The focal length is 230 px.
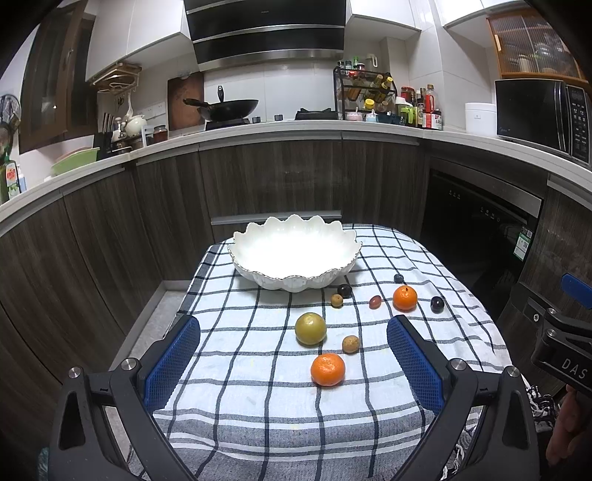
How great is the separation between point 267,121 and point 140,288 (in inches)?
47.55

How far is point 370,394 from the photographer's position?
23.5cm

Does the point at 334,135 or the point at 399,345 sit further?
the point at 334,135

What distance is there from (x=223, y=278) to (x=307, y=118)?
2.801ft

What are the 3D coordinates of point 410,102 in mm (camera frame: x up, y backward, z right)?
(834, -942, 654)

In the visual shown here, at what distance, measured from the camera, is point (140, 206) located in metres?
0.931

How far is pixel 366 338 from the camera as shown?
0.324 meters

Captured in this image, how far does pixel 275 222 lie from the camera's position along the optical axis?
60.2 centimetres

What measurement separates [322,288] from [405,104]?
1129mm

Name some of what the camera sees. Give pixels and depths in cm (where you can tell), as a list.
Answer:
- wok (226, 108): 90.3 cm
- white scalloped bowl (296, 276): 36.4 cm
- checked tablecloth (259, 392): 25.1 cm
- spice rack (365, 93): 103.8 cm
- microwave (540, 111)
- small tan fruit (350, 343): 29.5 cm

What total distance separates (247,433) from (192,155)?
96.0cm

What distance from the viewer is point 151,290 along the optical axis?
103.4cm

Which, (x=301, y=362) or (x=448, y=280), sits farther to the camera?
(x=448, y=280)

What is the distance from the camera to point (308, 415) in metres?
0.220

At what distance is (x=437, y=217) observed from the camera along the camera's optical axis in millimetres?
820

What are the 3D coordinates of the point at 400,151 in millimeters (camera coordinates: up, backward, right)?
(431, -829, 460)

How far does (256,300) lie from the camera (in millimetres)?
422

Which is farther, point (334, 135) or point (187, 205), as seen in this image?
point (187, 205)
